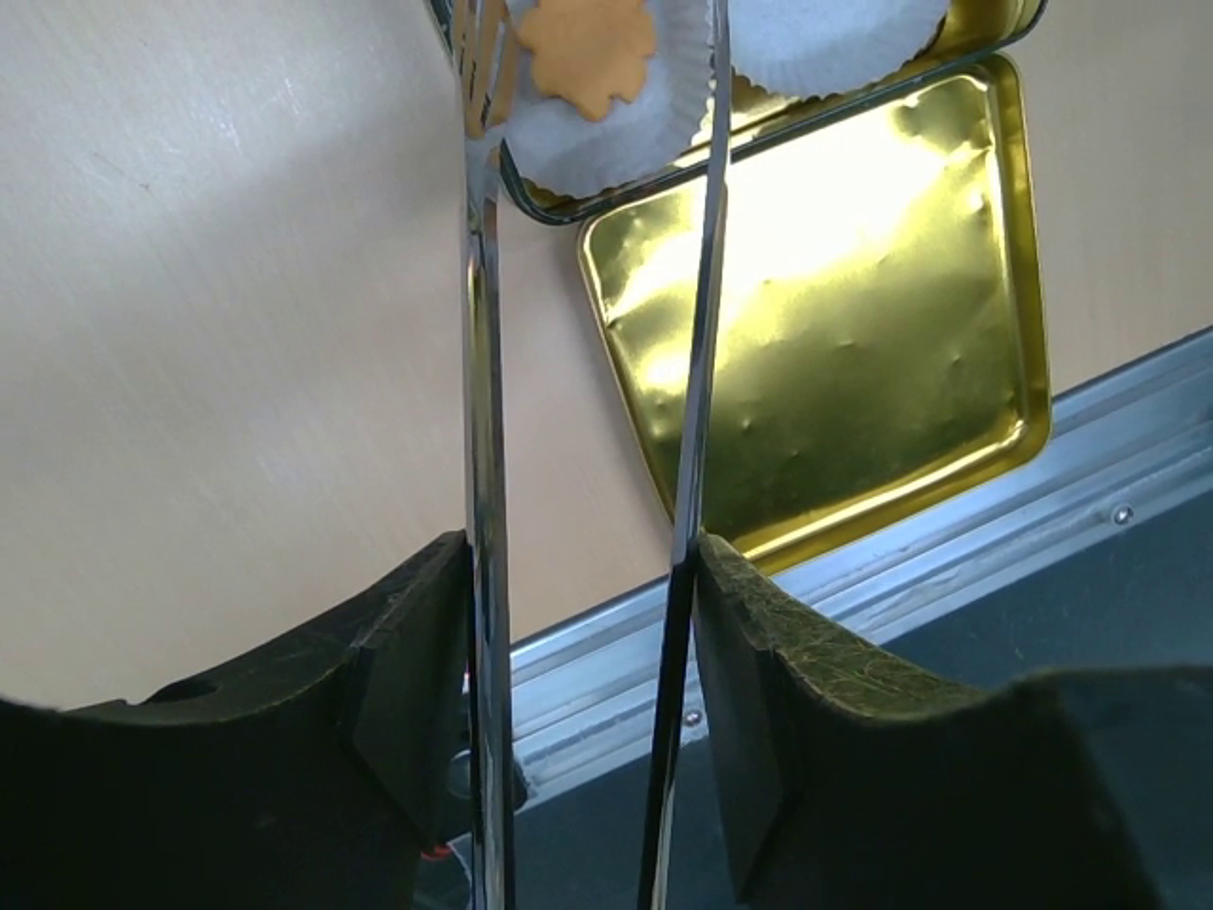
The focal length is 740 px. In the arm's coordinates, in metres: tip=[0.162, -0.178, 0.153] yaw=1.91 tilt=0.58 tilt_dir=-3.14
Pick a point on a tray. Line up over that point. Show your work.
Tray: pixel (882, 368)
Spot straight below the gripper: (516, 381)
Offset right in the image ≈ 0.155 m
Offset up in the image ≈ -0.003 m
Image right, in the arm's axes = (cos(yaw), sin(yaw)) = (cos(1.91), sin(1.91)) = (-0.333, 0.943)
Image up, in the arm's axes = (-sin(yaw), cos(yaw)) = (-0.943, -0.333)
Move = offset right * image right + offset up * image up = 0.155 * (-0.333, 0.943) + (-0.003) * (-0.943, -0.333) = (-0.049, 0.147) m
Target = tip + move = (0.162, -0.178) + (-0.049, 0.147) = (0.113, -0.031) m
Length of the move = sqrt((-0.049)^2 + 0.147^2) = 0.155 m
Lined up already (within 0.02 m)? 0.155 >= 0.02, so no
